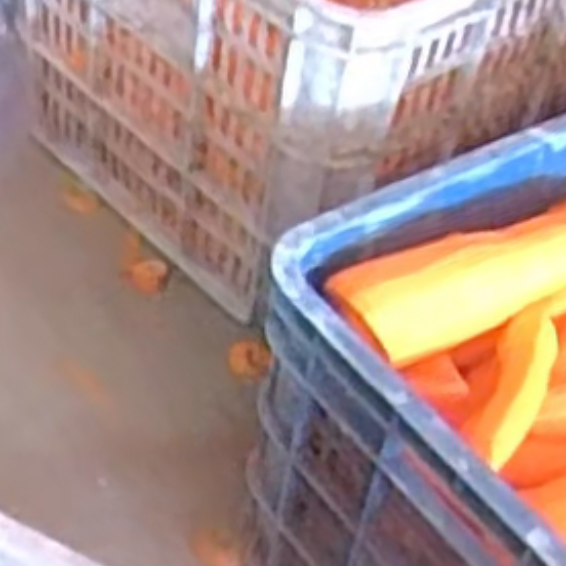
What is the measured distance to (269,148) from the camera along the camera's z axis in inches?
37.04

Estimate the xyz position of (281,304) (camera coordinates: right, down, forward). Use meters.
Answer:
(-0.001, 0.012, 0.734)

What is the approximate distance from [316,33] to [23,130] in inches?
15.96

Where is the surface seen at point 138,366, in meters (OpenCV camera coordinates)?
(-0.117, 0.067, 1.032)

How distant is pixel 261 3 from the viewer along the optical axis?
87.9 cm

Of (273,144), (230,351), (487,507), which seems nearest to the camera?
(487,507)

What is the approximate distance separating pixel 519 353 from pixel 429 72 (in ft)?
0.789

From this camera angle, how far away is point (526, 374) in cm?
74.6

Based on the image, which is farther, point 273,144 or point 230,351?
point 230,351

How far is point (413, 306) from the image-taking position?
29.19 inches

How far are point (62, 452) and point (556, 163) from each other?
40.8 cm

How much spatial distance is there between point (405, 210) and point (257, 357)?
265 mm

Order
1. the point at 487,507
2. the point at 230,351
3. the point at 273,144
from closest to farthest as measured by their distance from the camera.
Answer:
the point at 487,507
the point at 273,144
the point at 230,351

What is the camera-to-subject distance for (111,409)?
993 millimetres

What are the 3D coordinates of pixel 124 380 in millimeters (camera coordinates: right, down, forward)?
(-127, 78, 1016)

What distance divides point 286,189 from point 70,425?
243 mm

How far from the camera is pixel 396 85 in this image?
886 millimetres

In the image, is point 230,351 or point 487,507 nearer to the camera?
point 487,507

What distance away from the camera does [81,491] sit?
923 mm

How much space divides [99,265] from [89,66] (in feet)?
0.560

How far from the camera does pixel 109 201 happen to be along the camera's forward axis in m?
1.138

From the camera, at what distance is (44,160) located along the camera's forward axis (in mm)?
1157
